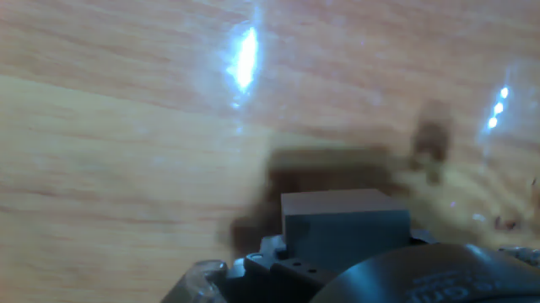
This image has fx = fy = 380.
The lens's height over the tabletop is 30.4 centimeters.
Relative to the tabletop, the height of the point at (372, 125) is 0.0 centimeters.
